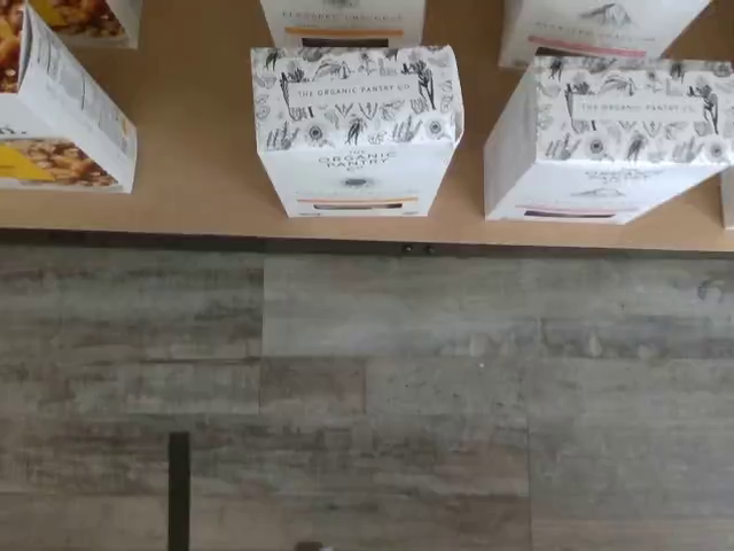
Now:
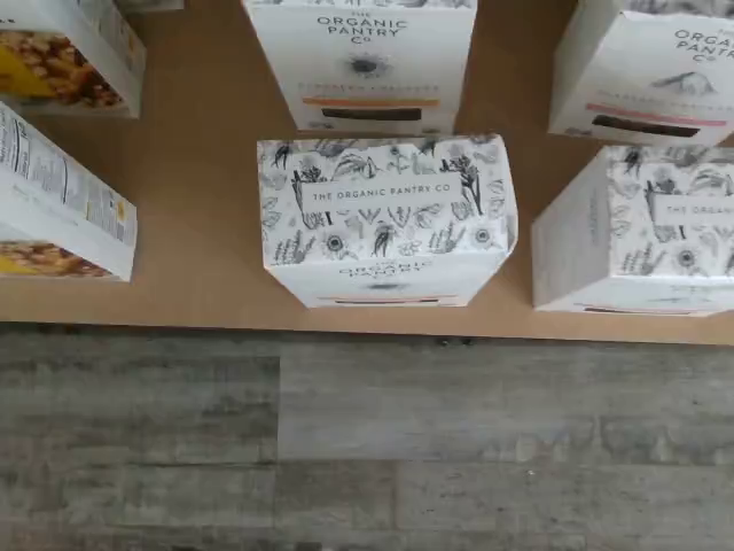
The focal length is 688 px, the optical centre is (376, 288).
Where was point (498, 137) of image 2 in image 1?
[448, 46]
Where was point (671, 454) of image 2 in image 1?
[601, 349]
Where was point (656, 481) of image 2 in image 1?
[588, 371]
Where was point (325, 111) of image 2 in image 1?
[304, 41]
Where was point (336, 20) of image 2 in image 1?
out of view
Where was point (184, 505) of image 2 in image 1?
[179, 395]
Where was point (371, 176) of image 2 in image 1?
[345, 77]
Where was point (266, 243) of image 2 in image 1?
[259, 133]
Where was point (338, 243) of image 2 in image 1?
[318, 133]
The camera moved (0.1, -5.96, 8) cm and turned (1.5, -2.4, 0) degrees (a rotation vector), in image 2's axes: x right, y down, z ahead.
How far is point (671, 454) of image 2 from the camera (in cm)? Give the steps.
Match in image 1: (601, 349)
Lens distortion: small
Without the rotation = (601, 349) rotated by (-1.5, 2.4, 0) degrees = (634, 368)
Disparity in y = 368 - 454 = -86 px
Pixels from centre = 368 - 288 = 80 px
Depth = (focal length * move down - pixels from centre * move ahead) / disparity = (688 * (-5.96) - 80 * 8) / (-86) = (-4100.48 - 640) / (-86) = -4740.48 / (-86) = 55.1 cm
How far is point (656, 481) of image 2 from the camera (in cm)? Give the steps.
Match in image 1: (588, 371)
Lens distortion: small
Without the rotation = (588, 371) rotated by (-1.5, 2.4, 0) degrees = (621, 391)
Disparity in y = 391 - 481 = -90 px
Pixels from centre = 391 - 288 = 103 px
Depth = (focal length * move down - pixels from centre * move ahead) / disparity = (688 * (-5.96) - 103 * 8) / (-90) = (-4100.48 - 824) / (-90) = -4924.48 / (-90) = 54.7 cm
